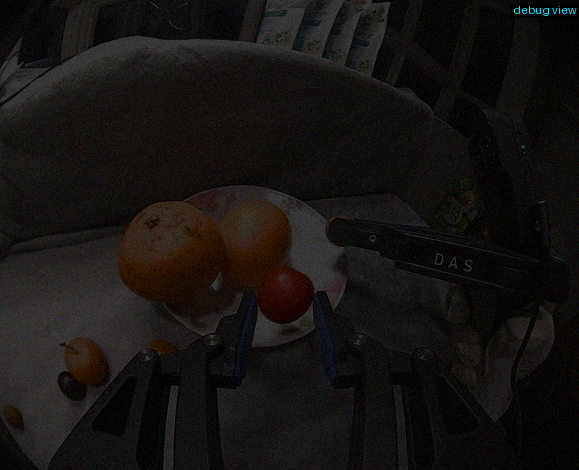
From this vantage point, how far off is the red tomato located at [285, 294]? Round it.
~11 cm
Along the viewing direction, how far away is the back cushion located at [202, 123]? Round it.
~17 cm
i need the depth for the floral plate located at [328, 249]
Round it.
~22 cm
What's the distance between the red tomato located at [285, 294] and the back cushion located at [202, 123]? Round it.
~16 cm
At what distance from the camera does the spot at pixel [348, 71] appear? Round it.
~20 cm
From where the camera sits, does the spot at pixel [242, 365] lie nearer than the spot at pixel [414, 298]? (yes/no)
Yes
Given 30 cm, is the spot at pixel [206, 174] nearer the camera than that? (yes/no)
Yes
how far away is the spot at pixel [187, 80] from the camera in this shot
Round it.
~13 cm
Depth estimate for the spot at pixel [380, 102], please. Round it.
~24 cm
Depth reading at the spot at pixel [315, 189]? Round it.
~30 cm
